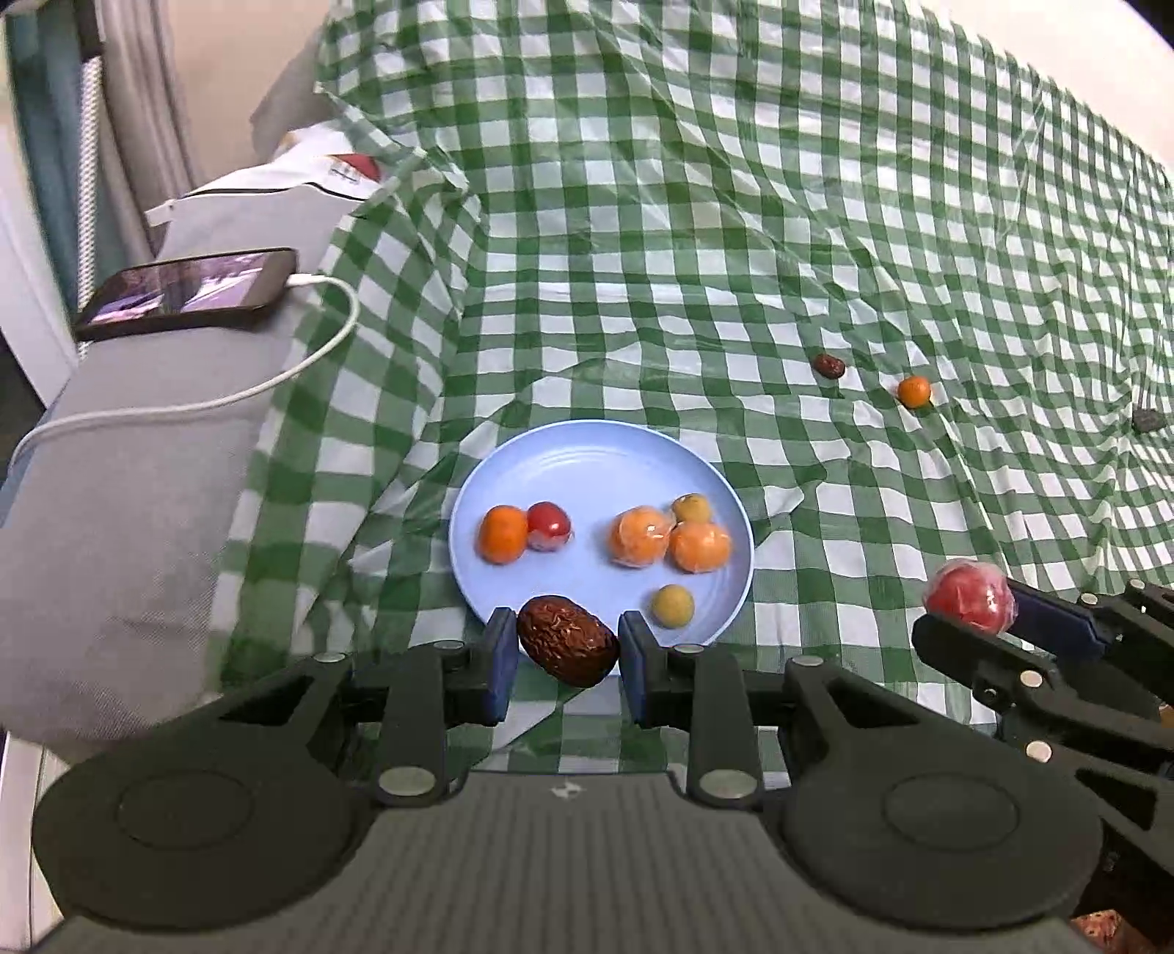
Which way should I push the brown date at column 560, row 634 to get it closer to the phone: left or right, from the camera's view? left
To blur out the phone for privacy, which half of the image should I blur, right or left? left
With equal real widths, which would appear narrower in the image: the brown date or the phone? the phone
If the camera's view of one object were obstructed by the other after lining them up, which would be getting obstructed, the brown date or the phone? the phone
